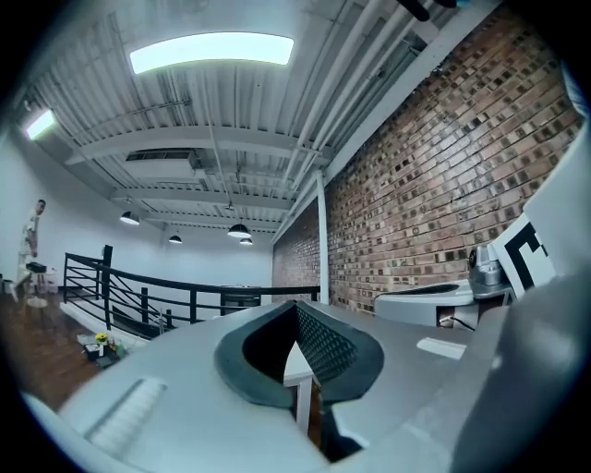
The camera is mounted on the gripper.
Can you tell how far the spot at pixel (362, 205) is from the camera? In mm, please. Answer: Maybe 1246 mm.
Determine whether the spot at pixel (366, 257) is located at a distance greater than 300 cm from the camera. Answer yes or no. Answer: no
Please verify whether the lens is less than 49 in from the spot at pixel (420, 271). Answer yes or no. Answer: yes
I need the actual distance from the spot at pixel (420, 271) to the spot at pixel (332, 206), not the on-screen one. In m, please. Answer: Approximately 1.293 m.
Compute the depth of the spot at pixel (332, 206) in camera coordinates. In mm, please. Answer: About 1790 mm.
